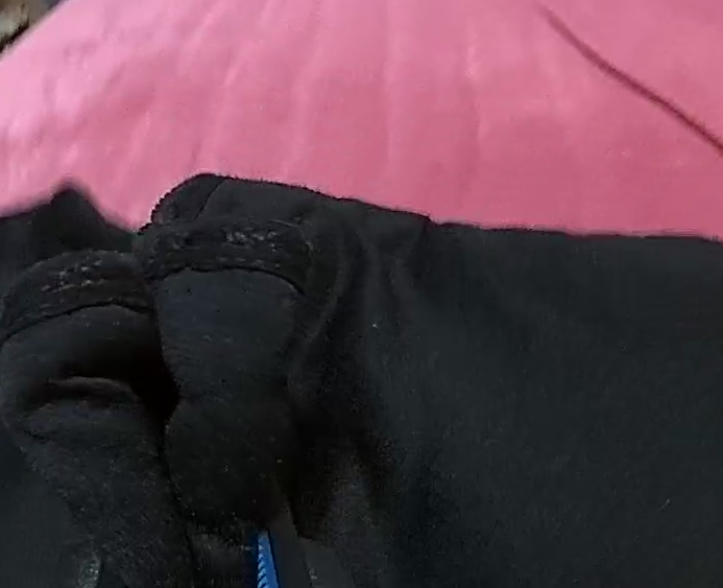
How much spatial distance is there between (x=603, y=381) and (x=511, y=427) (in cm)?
3.7

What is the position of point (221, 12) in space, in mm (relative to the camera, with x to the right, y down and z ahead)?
(-106, -237, 490)

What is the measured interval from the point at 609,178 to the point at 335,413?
0.192 meters

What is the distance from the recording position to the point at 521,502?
0.164 m

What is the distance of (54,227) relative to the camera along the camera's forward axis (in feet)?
0.842

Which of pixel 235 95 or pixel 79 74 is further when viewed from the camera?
pixel 79 74

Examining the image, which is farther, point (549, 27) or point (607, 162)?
point (549, 27)

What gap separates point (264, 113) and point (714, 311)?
257 mm

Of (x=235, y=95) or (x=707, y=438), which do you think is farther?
(x=235, y=95)

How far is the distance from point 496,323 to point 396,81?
8.20 inches

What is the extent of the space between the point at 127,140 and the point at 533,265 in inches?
9.78

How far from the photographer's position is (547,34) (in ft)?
1.325

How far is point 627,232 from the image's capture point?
0.260 metres

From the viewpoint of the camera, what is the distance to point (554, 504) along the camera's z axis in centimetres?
16.3

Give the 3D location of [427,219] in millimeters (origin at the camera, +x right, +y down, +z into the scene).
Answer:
(25, -28, 241)

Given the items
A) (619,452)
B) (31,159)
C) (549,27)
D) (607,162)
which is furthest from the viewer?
(549,27)

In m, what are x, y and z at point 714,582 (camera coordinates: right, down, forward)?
(0.101, 0.073, 0.143)

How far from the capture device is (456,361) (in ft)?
0.643

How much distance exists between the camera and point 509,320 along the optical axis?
21.0cm

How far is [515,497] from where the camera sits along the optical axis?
0.165 meters

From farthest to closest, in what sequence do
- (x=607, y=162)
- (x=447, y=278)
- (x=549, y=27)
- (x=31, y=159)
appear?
1. (x=549, y=27)
2. (x=31, y=159)
3. (x=607, y=162)
4. (x=447, y=278)

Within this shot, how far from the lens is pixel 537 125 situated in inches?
12.68

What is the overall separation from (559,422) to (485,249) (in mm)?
75
